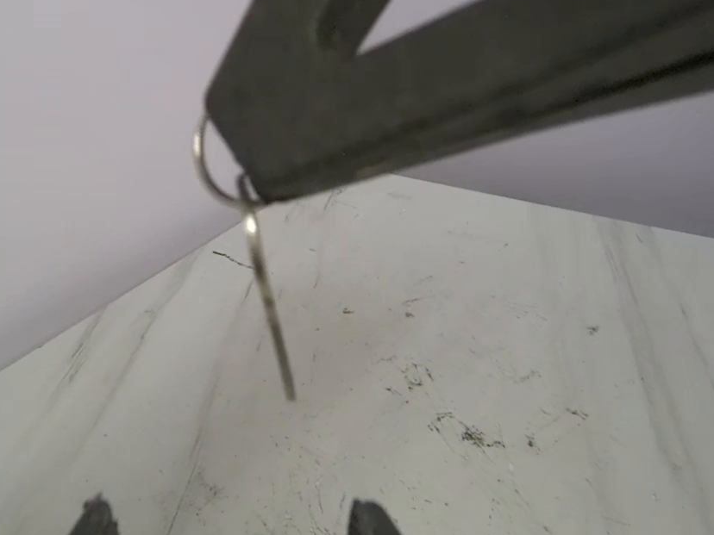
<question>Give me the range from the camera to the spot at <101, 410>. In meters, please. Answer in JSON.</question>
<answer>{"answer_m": 0.466}</answer>
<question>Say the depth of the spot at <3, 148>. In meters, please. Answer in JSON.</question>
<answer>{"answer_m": 0.481}</answer>
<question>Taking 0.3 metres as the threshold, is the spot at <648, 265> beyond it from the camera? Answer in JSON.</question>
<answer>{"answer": true}</answer>
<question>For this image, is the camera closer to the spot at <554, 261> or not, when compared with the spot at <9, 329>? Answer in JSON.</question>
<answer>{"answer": false}</answer>
